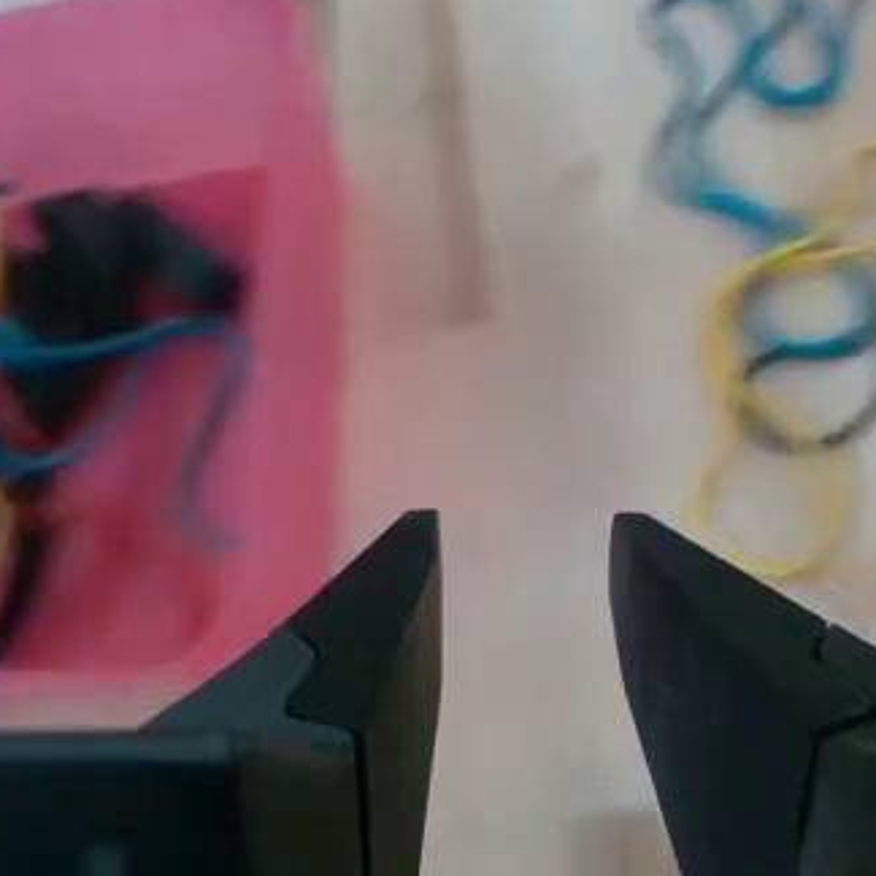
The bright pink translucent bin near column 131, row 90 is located 0.23 metres from the end effector's fingertips.
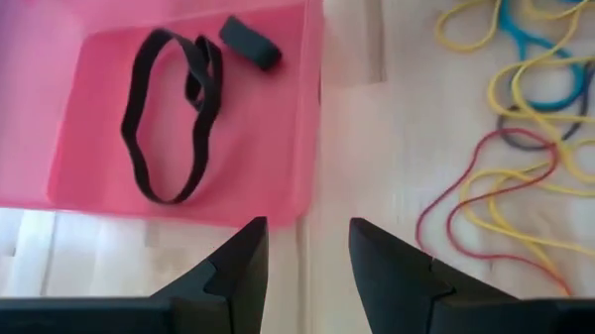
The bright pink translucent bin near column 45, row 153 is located 0.27 metres from the end effector's fingertips.
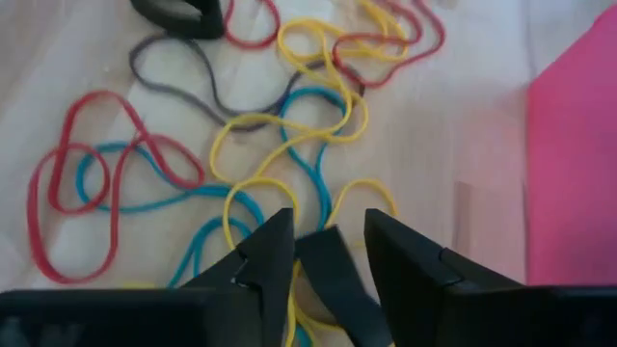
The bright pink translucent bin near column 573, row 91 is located 0.16 metres from the end effector's fingertips.
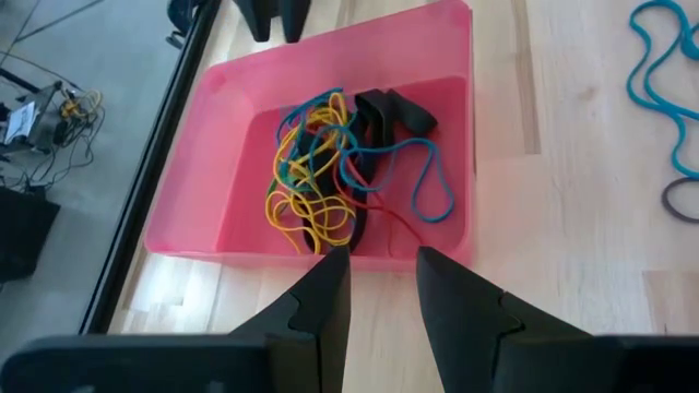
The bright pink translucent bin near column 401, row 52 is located 0.23 metres from the end effector's fingertips.
